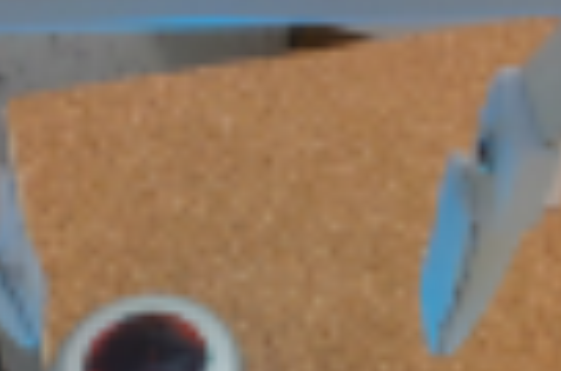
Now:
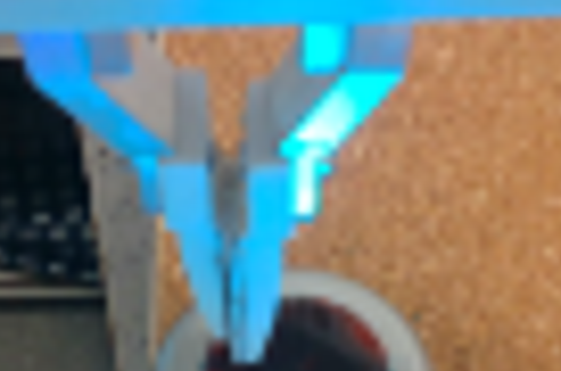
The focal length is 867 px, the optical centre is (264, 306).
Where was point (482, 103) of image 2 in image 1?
[262, 154]
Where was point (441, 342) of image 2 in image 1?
[255, 329]
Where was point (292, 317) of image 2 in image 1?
[136, 326]
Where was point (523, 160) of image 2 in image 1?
[297, 191]
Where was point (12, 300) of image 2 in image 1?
out of view
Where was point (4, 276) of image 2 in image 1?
out of view
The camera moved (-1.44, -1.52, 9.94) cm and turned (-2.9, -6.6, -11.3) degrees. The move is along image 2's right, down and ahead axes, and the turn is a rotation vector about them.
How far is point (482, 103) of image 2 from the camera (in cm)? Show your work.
Match in image 1: (262, 154)
Lens distortion: small
With the camera's turn undone = (262, 154) rotated by (2.9, 6.6, 11.3) degrees = (397, 120)
Parallax in x = 397 - 482 = -85 px
Pixels from centre = 397 - 264 = 133 px
Depth = (focal length * move right - pixels from centre * move ahead) / parallax = (867 * (-1.44) - 133 * 9.94) / (-85) = (-1248.48 - 1322.02) / (-85) = -2570.5 / (-85) = 30.2 cm
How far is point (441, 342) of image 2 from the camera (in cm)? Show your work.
Match in image 1: (255, 329)
Lens distortion: small
With the camera's turn undone = (255, 329) rotated by (2.9, 6.6, 11.3) degrees = (355, 293)
Parallax in x = 355 - 441 = -86 px
Pixels from centre = 355 - 264 = 91 px
Depth = (focal length * move right - pixels from centre * move ahead) / parallax = (867 * (-1.44) - 91 * 9.94) / (-86) = (-1248.48 - 904.54) / (-86) = -2153.02 / (-86) = 25.0 cm
